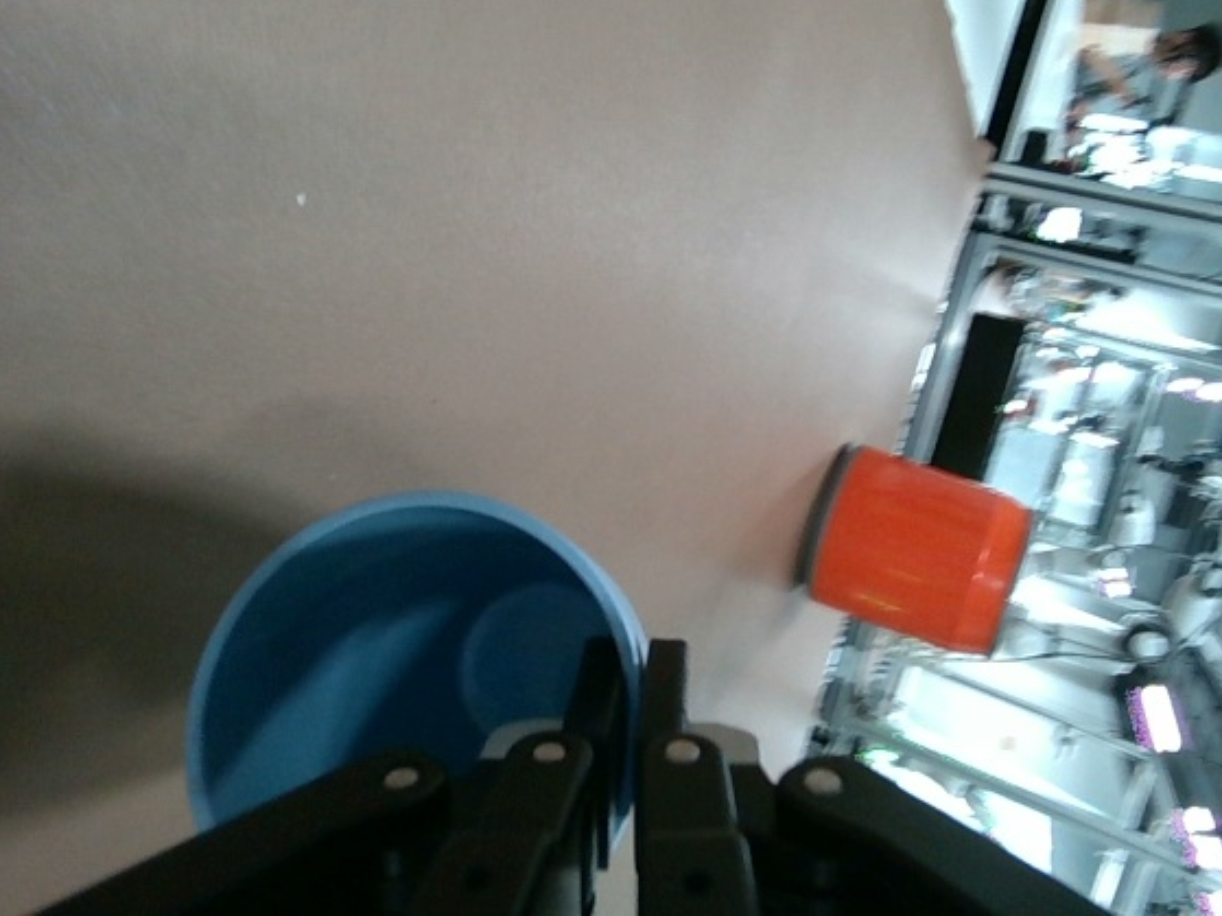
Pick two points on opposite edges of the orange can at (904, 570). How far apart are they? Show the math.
Real size ≈ 16.8 cm
Opposite edges: (886, 626), (938, 470)
Size in the image = √((938 - 886)² + (626 - 470)²) = 164 px
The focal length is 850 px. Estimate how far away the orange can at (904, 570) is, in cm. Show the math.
Distance = focal length · real size / size in the image = 850 · 16.8 / 164 = 87.1 cm
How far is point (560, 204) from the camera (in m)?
0.292
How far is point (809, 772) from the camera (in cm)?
11.2
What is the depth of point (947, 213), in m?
1.166
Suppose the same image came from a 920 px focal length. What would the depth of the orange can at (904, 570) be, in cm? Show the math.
Distance = focal length · real size / size in the image = 920 · 16.8 / 164 = 94.2 cm
